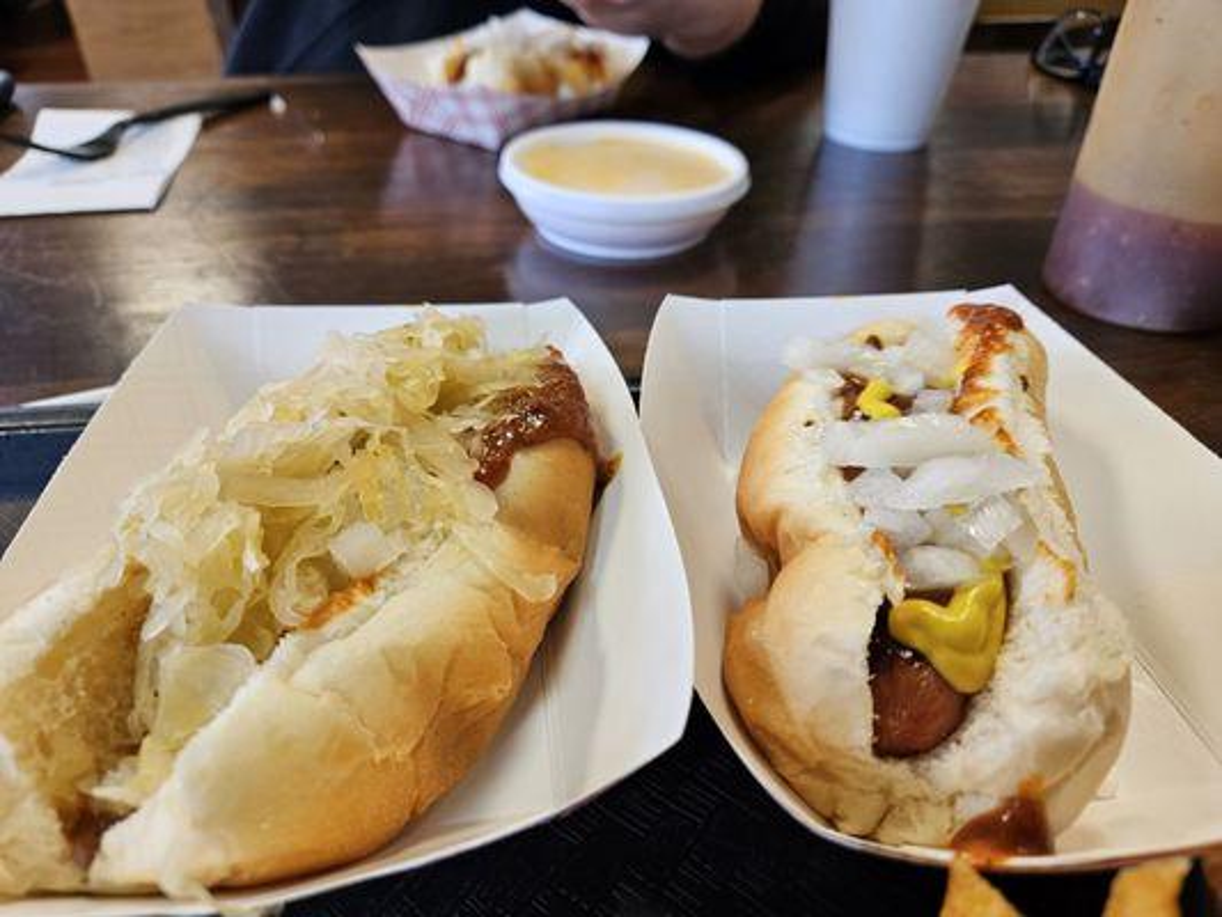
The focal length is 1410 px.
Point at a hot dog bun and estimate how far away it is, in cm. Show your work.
Position in the image: (863, 574)
Edge pixels: (858, 335), (959, 826)
Size in the image = √((959 − 858)² + (826 − 335)²) = 501 px
Real size ≈ 12.3 cm
Depth = focal length × real size / size in the image = 1410 × 12.3 / 501 = 34.6 cm
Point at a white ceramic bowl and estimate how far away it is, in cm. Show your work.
Position in the image: (624, 212)
Edge pixels: (500, 182), (741, 196)
Size in the image = √((741 − 500)² + (196 − 182)²) = 241 px
Real size ≈ 9.4 cm
Depth = focal length × real size / size in the image = 1410 × 9.4 / 241 = 55.0 cm
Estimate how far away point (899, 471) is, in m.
0.381
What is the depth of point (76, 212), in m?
0.600
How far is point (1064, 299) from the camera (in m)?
0.535
